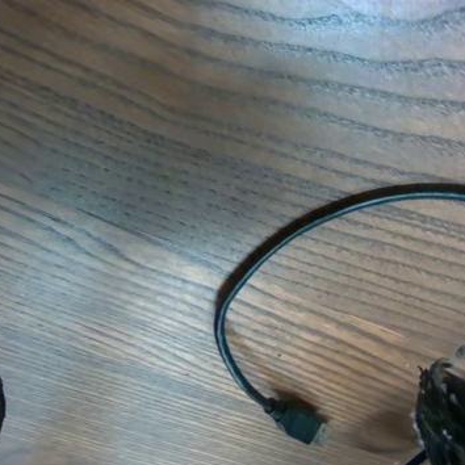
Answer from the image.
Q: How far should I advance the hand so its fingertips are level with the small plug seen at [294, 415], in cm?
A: Around 8.6 centimeters forward.
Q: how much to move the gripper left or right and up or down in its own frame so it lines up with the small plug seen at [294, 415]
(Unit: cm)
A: Go 4.3 centimeters right and 10.6 centimeters down.
